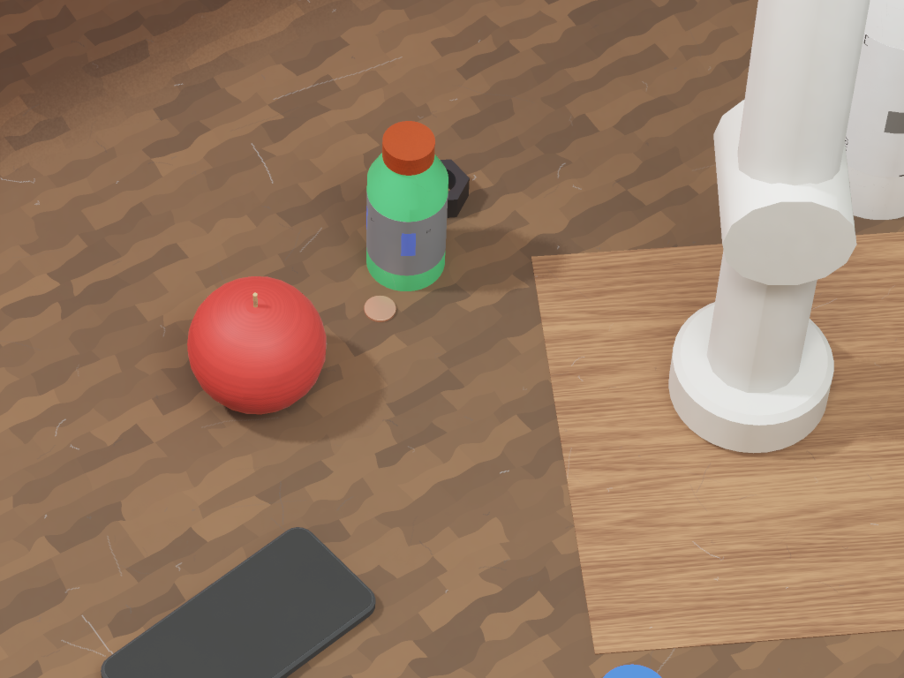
direct distance the phone at (x=253, y=617)–the coin at (x=380, y=308)	0.23 m
distance camera to the coin at (x=380, y=308)	1.77 m
the bottle at (x=406, y=209) / the spot at (x=860, y=80) distance	0.27 m
the spot at (x=876, y=10)–the spot at (x=686, y=419) distance	0.26 m
the bottle at (x=406, y=209) depth value	1.72 m
measured distance the spot at (x=594, y=486) to the spot at (x=809, y=17)	0.35 m
